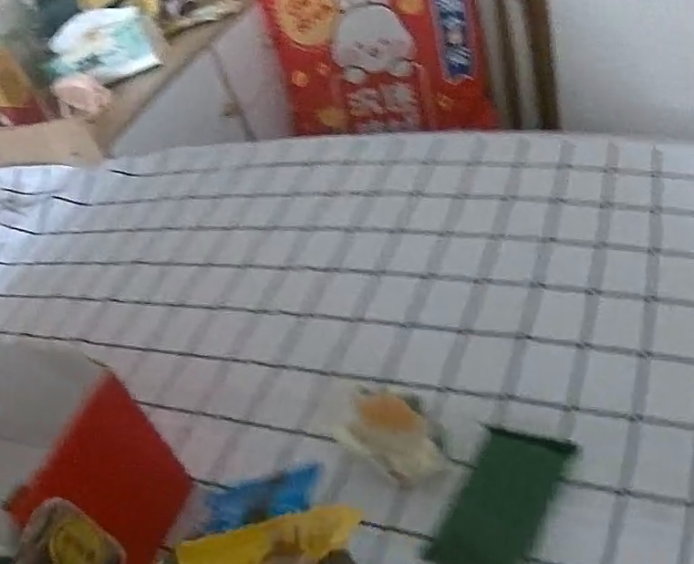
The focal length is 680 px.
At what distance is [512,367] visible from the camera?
39.0cm

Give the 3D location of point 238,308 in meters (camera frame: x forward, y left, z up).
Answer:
(0.496, 0.080, -0.019)

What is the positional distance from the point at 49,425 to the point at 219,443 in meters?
0.116

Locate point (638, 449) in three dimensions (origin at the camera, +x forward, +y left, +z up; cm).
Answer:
(32.6, -15.6, -8.1)

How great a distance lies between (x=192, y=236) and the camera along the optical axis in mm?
588

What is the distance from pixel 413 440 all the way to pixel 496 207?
9.18 inches

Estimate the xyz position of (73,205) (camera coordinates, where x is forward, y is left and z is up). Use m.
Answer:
(0.709, 0.299, 0.093)

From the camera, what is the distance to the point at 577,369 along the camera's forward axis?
1.236 ft

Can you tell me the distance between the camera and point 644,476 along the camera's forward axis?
1.030 ft

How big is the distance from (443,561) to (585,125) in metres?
1.044

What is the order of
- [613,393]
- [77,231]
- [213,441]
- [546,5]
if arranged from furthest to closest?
[546,5] → [77,231] → [213,441] → [613,393]

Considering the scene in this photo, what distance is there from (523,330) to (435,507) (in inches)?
5.15

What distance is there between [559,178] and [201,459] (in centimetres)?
34.3

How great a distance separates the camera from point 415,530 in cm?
32.6

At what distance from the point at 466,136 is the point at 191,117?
1.560ft

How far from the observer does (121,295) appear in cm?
55.7

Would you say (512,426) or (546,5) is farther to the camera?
(546,5)

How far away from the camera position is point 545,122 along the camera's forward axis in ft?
3.696

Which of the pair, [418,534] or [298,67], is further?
[298,67]

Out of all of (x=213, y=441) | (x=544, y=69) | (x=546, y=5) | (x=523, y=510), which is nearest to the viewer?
(x=523, y=510)

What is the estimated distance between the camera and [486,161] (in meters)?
0.557

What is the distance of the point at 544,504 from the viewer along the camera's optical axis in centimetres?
31.0

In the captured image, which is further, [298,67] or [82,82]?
[298,67]
